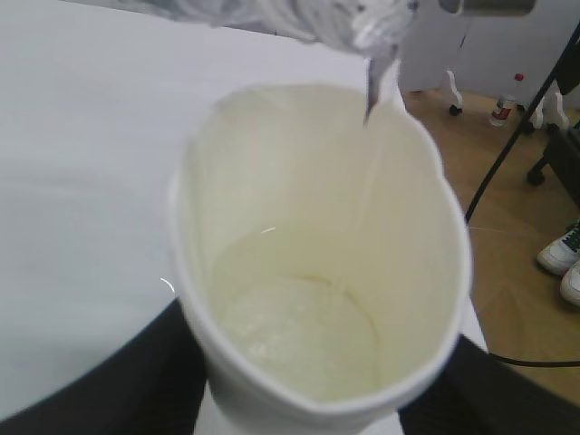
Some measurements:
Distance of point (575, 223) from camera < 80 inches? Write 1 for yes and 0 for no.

1

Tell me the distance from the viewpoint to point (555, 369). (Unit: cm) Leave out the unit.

101.7

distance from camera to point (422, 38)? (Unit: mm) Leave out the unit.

1743

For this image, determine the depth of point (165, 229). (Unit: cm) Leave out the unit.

26.2

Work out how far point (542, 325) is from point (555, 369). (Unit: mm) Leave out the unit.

119

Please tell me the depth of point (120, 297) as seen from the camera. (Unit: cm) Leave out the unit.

22.3

